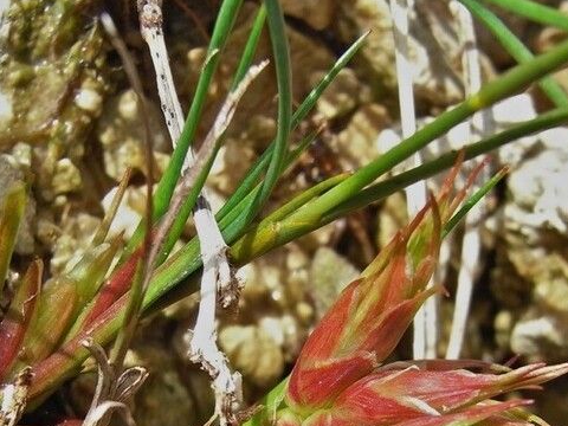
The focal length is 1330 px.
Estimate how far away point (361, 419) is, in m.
0.04
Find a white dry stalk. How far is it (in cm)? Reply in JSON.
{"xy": [478, 212], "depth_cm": 6.3}
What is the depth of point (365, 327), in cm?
4.5
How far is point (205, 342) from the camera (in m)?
0.05
